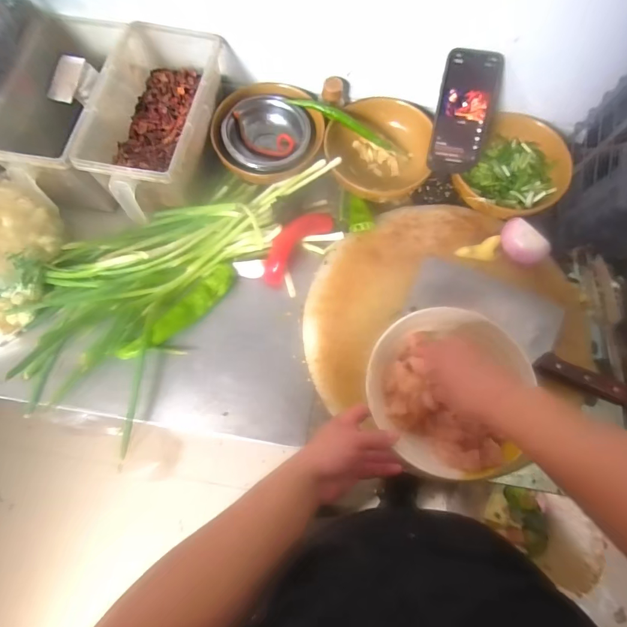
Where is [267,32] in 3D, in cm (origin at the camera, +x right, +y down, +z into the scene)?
(-12.5, -76.5, 105.4)

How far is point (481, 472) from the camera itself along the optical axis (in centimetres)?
45.5

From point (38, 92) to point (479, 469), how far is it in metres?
0.90

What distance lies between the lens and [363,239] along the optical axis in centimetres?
63.4

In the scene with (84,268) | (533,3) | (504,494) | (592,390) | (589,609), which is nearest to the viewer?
(592,390)

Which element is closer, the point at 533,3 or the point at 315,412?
the point at 315,412

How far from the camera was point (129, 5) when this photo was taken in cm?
109.5

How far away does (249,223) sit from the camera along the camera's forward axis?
635 millimetres

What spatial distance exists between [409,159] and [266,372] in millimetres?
448

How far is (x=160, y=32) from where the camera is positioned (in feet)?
2.07

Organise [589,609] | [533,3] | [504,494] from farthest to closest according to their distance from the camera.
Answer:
1. [504,494]
2. [589,609]
3. [533,3]

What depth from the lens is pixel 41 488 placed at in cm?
129.0

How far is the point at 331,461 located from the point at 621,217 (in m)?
0.50

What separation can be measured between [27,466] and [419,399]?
1423 mm

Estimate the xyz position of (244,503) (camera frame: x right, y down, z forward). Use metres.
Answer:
(-0.068, 0.187, 0.383)

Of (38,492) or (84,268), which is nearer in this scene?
(84,268)

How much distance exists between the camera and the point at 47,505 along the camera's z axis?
1.28 metres

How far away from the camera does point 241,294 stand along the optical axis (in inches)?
24.87

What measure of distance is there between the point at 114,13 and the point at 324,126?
86.2 cm

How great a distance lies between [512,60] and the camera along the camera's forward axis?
0.81 m

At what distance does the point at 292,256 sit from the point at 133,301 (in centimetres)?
25.6

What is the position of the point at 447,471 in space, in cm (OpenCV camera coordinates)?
(15.7, 18.5, 45.4)

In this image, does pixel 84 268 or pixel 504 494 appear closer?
pixel 84 268
